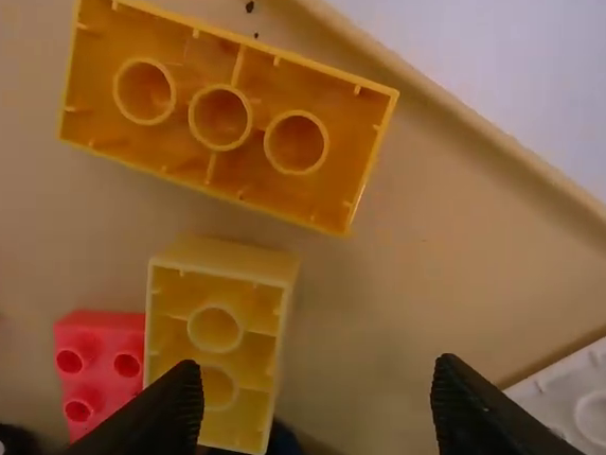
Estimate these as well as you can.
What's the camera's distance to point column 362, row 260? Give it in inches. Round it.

4in

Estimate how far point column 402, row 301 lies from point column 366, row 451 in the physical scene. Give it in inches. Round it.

2in

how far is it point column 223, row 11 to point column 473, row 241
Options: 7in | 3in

3in

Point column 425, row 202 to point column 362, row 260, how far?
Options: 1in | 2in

1in

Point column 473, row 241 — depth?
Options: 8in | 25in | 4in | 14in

4in

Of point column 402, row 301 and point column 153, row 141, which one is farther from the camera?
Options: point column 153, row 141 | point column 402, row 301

point column 402, row 301

